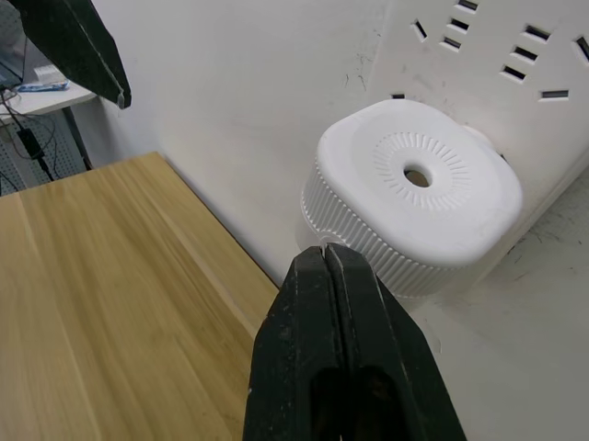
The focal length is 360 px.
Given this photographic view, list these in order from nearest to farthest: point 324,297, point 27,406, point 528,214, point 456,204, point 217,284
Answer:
point 324,297
point 456,204
point 528,214
point 27,406
point 217,284

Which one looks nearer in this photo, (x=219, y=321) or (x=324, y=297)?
(x=324, y=297)

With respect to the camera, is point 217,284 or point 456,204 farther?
point 217,284

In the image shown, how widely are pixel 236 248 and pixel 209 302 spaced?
81 mm

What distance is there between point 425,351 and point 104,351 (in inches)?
12.81

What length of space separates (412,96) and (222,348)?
0.269 m

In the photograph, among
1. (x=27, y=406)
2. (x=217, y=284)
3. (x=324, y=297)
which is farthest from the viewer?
(x=217, y=284)

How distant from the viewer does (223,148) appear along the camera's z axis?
433mm

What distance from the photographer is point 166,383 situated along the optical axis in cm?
29.4

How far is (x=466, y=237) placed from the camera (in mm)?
92

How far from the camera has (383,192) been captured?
9.6 centimetres

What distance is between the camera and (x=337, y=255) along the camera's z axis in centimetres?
8.0

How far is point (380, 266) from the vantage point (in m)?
0.096

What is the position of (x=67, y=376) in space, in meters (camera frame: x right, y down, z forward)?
(-0.186, 0.130, 0.292)

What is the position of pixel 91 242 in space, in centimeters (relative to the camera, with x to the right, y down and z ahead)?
(-23.5, 2.8, 41.3)

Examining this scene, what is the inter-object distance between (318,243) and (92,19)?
3.90 inches

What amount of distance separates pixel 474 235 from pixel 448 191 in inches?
0.60

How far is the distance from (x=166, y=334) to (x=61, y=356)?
3.40 inches

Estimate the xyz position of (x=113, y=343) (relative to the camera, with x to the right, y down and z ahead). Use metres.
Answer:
(-0.161, 0.111, 0.317)

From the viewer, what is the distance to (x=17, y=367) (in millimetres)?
295

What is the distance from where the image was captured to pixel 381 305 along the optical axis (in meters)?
0.067

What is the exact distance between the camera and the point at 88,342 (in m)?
0.316

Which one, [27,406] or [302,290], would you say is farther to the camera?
[27,406]
